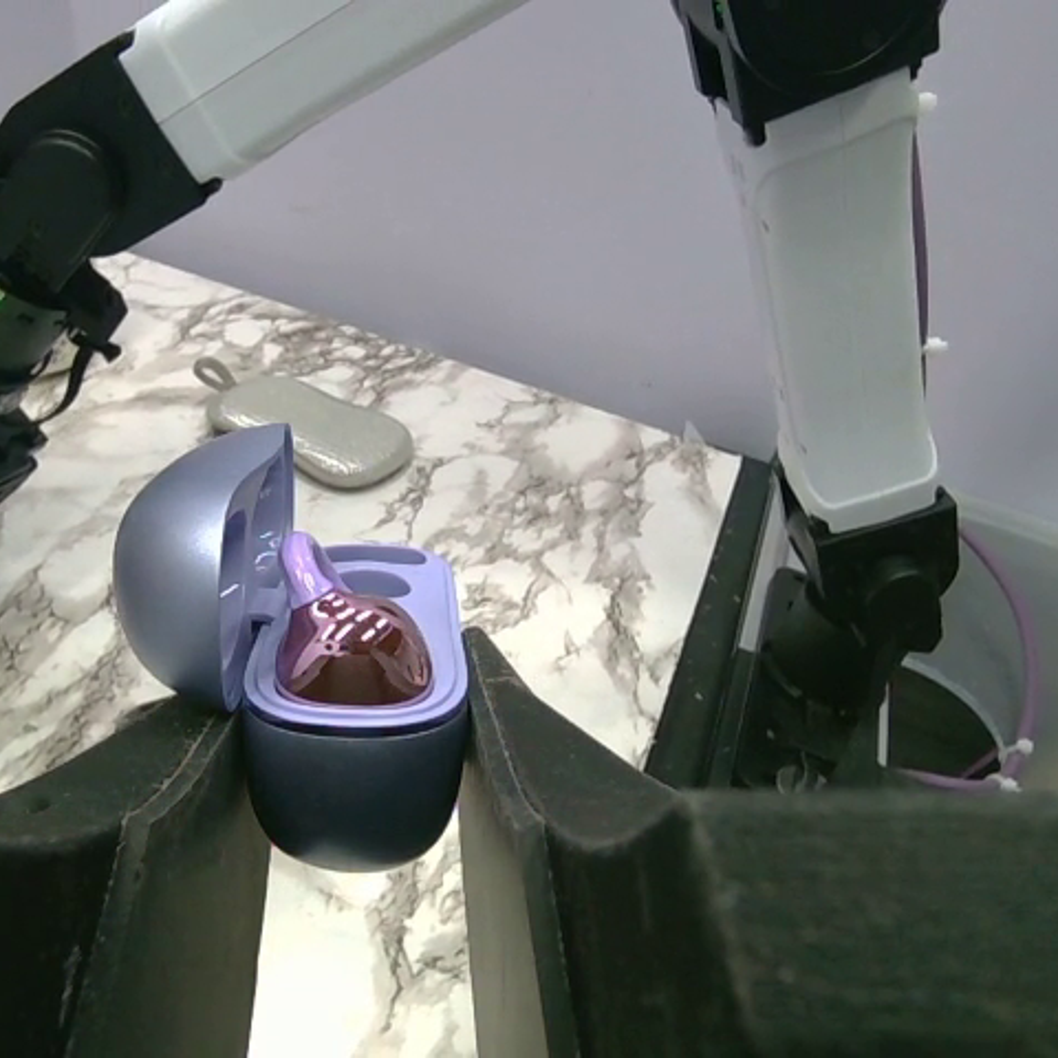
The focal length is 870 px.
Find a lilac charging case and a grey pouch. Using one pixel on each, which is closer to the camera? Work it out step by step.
Lilac charging case: at (355, 805), depth ≈ 9.6 cm
Grey pouch: at (311, 430), depth ≈ 62.4 cm
Compare the depths: 9.6 < 62.4
Closer: lilac charging case
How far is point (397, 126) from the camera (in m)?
0.73
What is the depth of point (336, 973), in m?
0.34
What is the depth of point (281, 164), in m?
0.80
